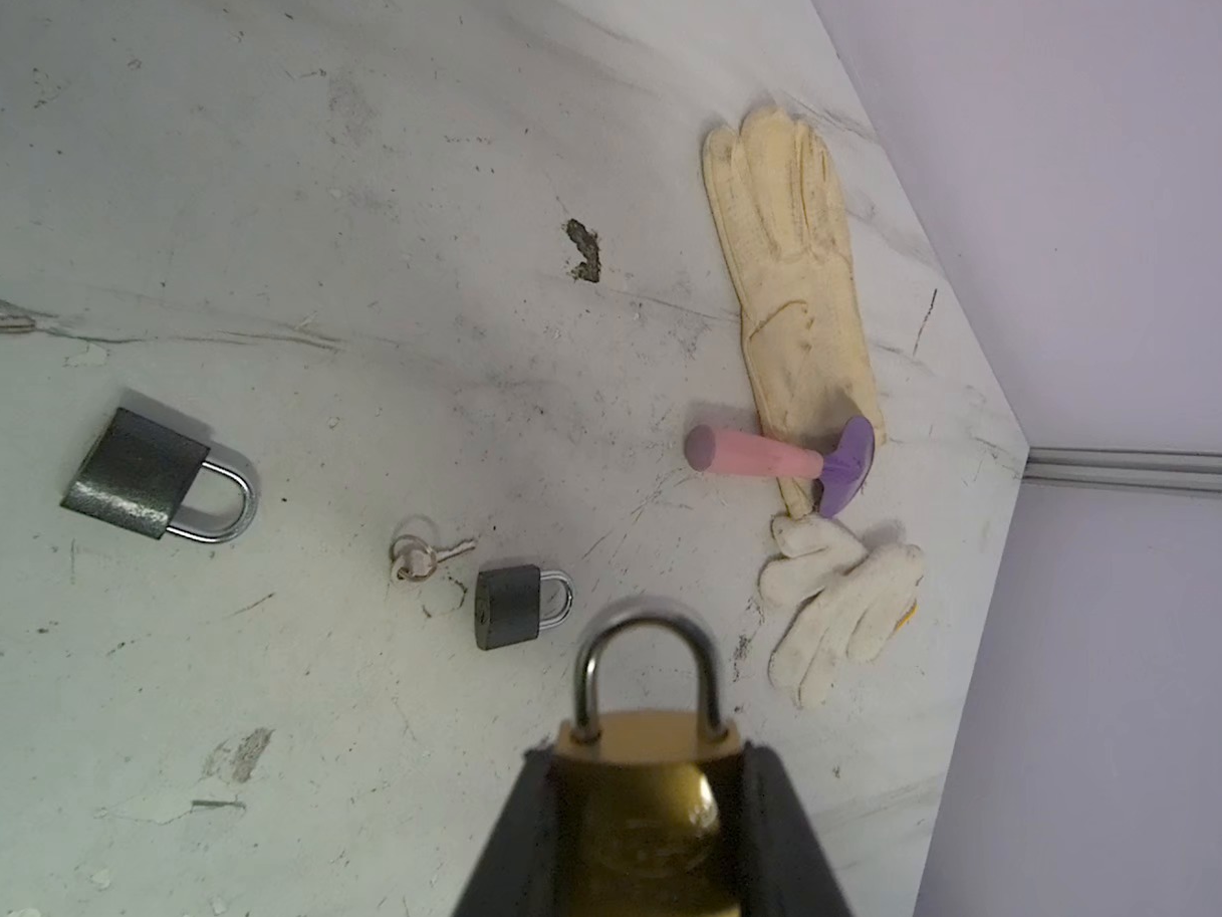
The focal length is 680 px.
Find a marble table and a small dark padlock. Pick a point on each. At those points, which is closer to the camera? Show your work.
Marble table: at (229, 75), depth ≈ 24.2 cm
Small dark padlock: at (515, 604), depth ≈ 30.8 cm
Comparison: 24.2 < 30.8
Closer to the camera: marble table
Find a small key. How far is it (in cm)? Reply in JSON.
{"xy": [424, 554], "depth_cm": 29.1}
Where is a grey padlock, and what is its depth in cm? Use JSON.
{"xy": [156, 476], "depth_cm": 21.8}
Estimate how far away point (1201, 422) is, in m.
0.659
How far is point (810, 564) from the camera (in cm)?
47.1
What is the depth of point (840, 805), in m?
0.514
